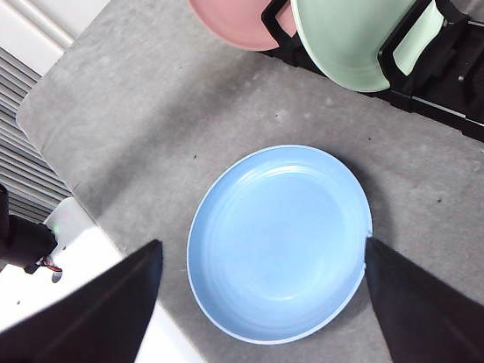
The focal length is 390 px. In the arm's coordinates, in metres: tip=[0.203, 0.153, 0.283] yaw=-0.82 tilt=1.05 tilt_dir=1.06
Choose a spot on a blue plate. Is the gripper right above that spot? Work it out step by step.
Blue plate: pixel (281, 228)
Spot straight below the gripper: (411, 361)
Offset right in the image ≈ -0.100 m
Offset up in the image ≈ 0.123 m
Image right, in the arm's axes = (cos(yaw), sin(yaw)) = (cos(-0.82), sin(-0.82)) = (0.682, -0.731)
Image up, in the arm's axes = (-sin(yaw), cos(yaw)) = (0.731, 0.682)
Move = offset right × image right + offset up × image up = -0.100 × (0.682, -0.731) + 0.123 × (0.731, 0.682) = (0.022, 0.157) m
Goal = tip + move = (0.203, 0.153) + (0.022, 0.157) = (0.225, 0.310) m
Distance to move = √(0.022² + 0.157²) = 0.159 m
Lined up (within 0.02 m)? 0.159 ≥ 0.02, so no
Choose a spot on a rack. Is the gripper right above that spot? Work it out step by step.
Rack: pixel (470, 82)
Spot straight below the gripper: (411, 361)
Offset right in the image ≈ 0.099 m
Offset up in the image ≈ 0.199 m
Image right, in the arm's axes = (cos(yaw), sin(yaw)) = (cos(-0.82), sin(-0.82)) = (0.682, -0.731)
Image up, in the arm's axes = (-sin(yaw), cos(yaw)) = (0.731, 0.682)
Move = offset right × image right + offset up × image up = 0.099 × (0.682, -0.731) + 0.199 × (0.731, 0.682) = (0.213, 0.063) m
Goal = tip + move = (0.203, 0.153) + (0.213, 0.063) = (0.416, 0.216) m
Distance to move = √(0.213² + 0.063²) = 0.222 m
Lined up (within 0.02 m)? 0.222 ≥ 0.02, so no
